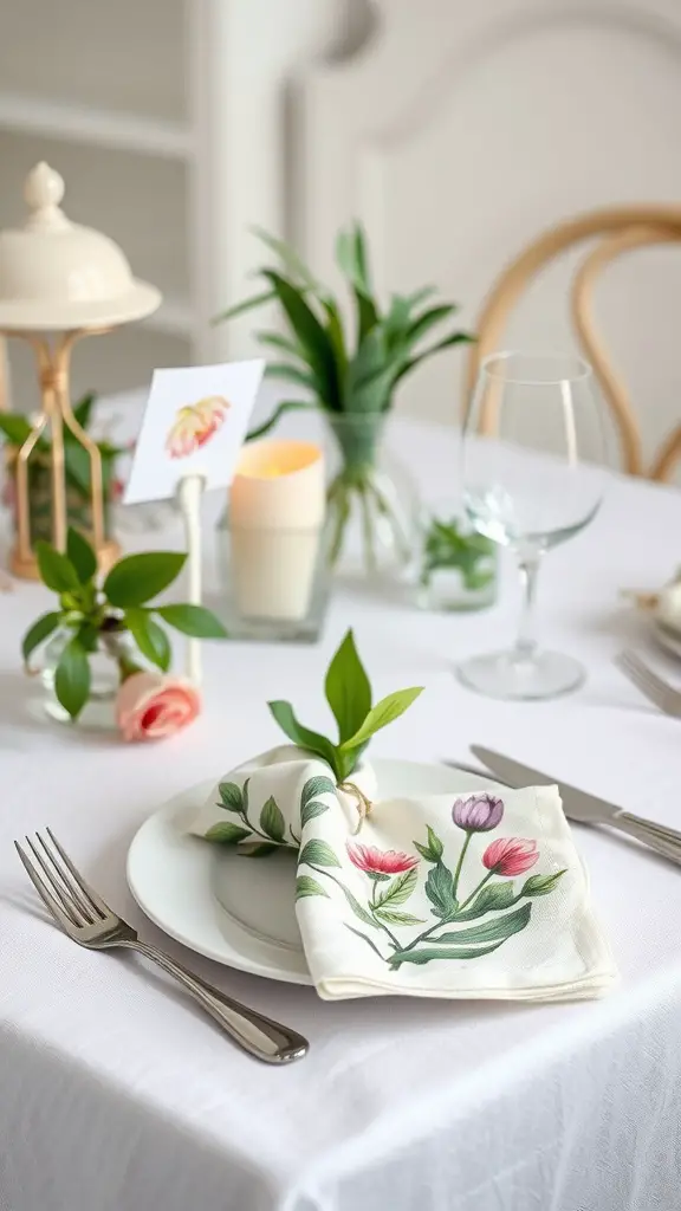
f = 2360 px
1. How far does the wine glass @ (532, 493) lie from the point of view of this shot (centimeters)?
~139.8 centimeters
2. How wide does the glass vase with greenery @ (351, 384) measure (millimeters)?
~163 millimeters
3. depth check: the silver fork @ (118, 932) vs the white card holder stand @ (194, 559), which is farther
The white card holder stand
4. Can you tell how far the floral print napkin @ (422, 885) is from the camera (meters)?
~1.171 meters
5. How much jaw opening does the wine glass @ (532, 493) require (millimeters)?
~81 millimeters
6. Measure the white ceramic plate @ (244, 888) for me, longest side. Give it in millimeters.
~184 millimeters
